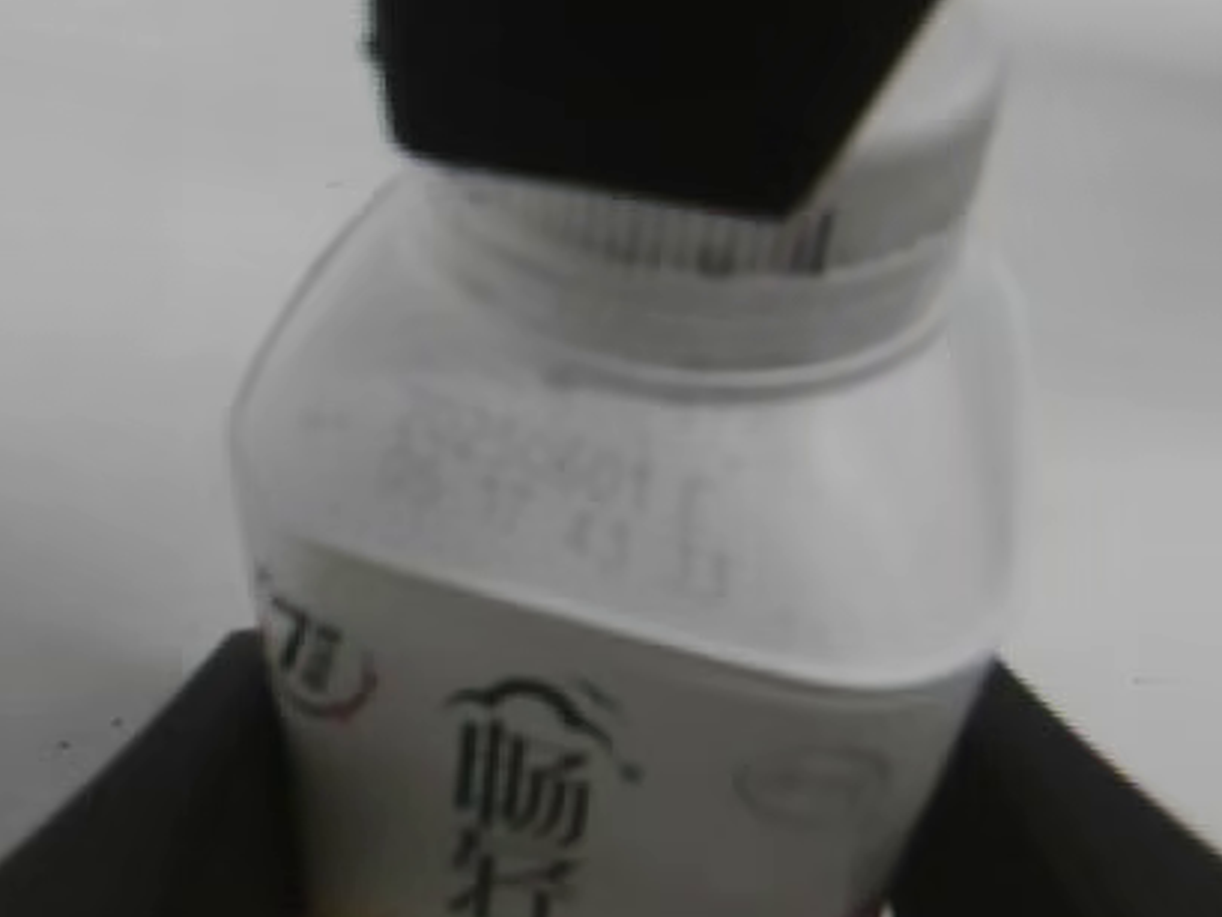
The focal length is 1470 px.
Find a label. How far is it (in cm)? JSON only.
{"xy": [602, 852], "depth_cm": 9.1}
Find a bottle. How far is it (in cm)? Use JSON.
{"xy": [608, 754], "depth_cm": 8.7}
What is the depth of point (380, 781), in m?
0.094
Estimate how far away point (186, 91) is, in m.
0.330
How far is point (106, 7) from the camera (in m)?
0.365
